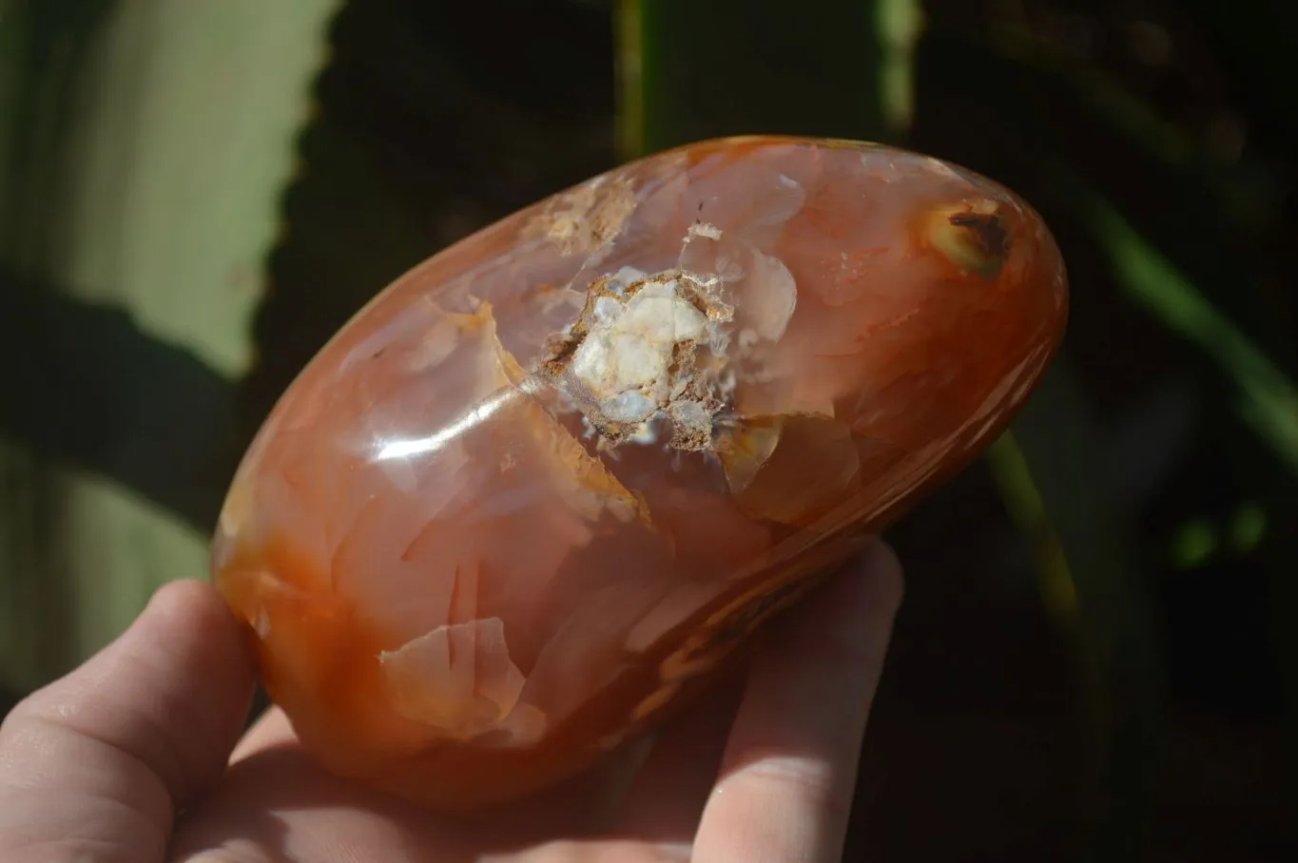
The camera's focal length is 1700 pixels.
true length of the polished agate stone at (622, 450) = 11.3 cm
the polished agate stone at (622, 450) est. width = 6.1 cm
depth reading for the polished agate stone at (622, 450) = 21.0 cm
